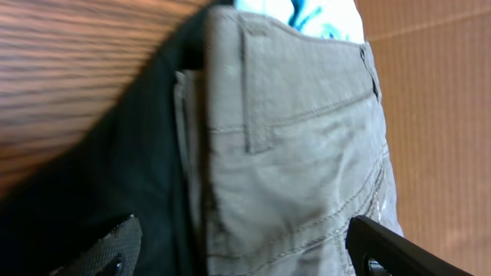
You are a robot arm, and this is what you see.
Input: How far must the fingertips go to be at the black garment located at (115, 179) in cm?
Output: 5.1 centimeters.
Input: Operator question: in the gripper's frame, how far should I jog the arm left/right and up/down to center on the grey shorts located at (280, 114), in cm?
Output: 1.5 centimeters right, then 3.6 centimeters up.
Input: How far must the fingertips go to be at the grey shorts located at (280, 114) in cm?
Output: 4.8 centimeters.
